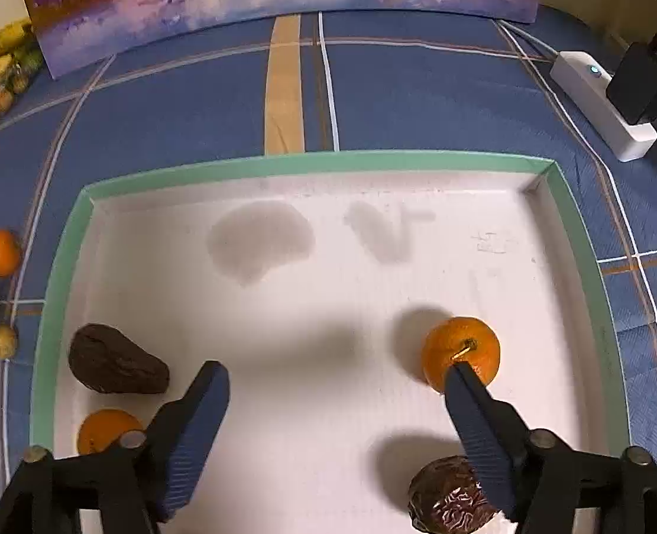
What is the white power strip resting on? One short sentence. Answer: The white power strip is resting on the blue checked cloth.
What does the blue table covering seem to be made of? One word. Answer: Fabric
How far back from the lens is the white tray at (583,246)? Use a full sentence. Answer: The distance from the camera to the white tray at (583,246) is 6.3 inches.
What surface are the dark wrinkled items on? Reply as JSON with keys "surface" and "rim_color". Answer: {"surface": "white tray", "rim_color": "green"}
